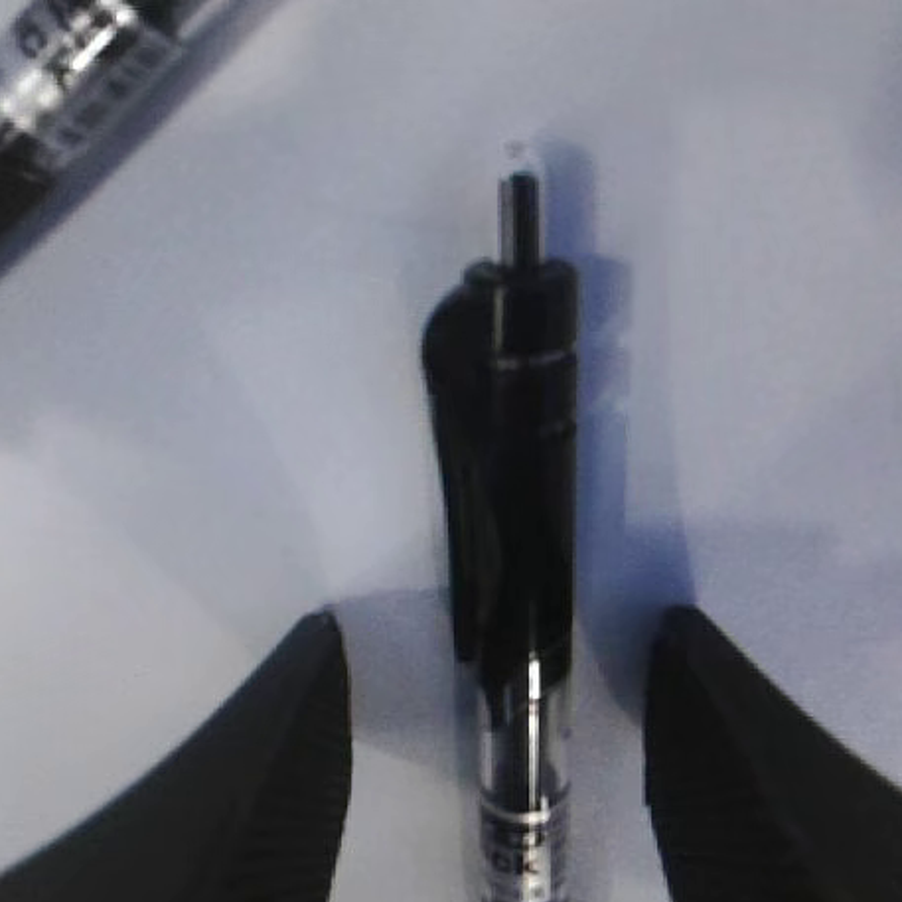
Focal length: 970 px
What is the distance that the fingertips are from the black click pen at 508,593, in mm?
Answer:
roughly 18 mm
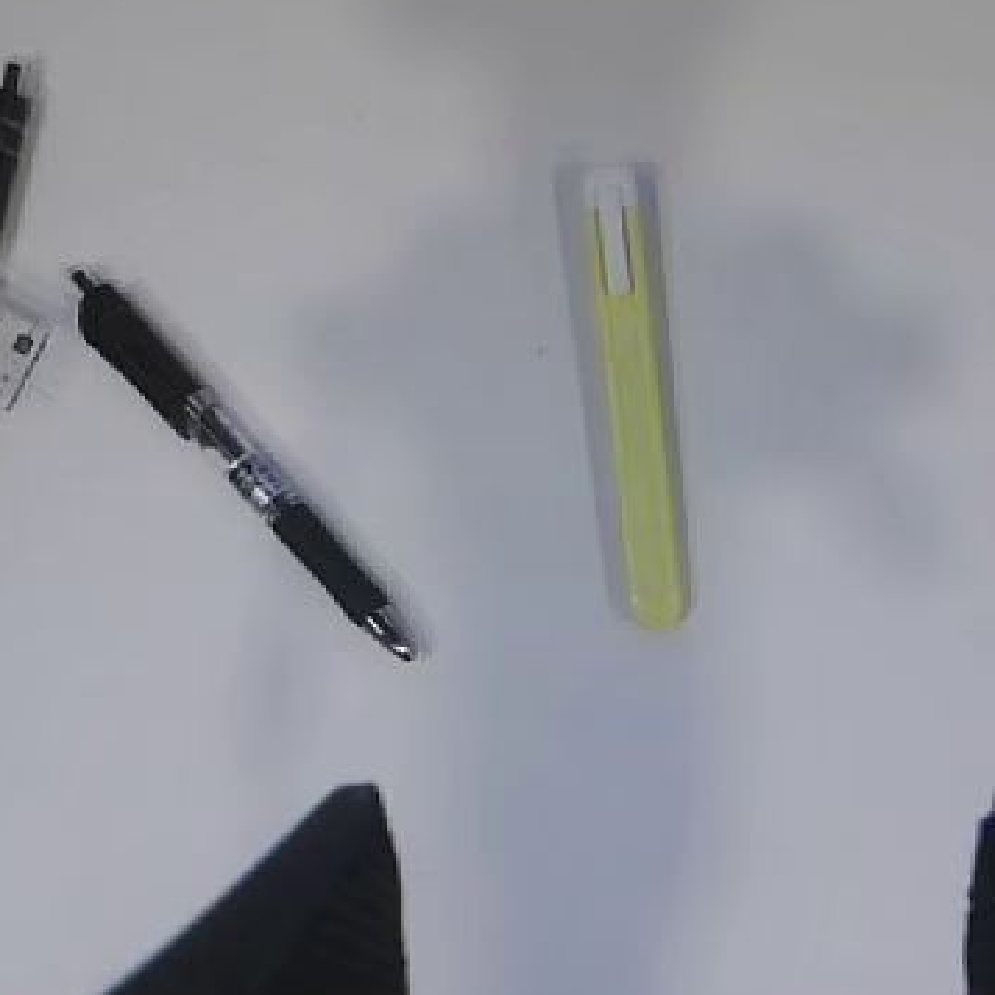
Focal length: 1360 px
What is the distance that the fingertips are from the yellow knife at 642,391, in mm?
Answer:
roughly 261 mm
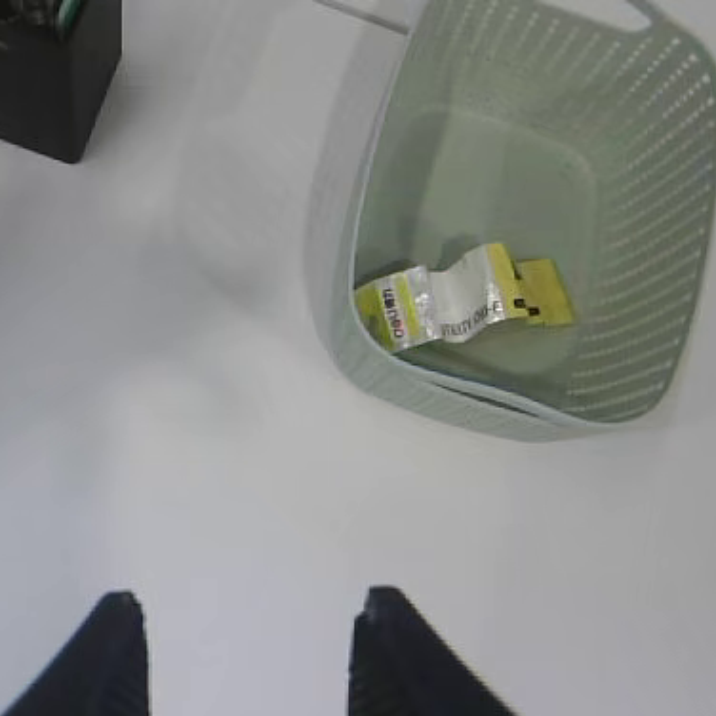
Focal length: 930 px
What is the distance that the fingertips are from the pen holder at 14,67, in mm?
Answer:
roughly 359 mm
